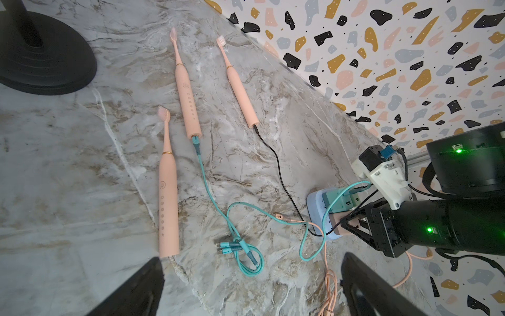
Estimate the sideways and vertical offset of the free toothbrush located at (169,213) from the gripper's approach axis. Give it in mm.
left 108 and down 75
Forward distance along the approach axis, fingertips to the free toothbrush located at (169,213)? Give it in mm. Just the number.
124
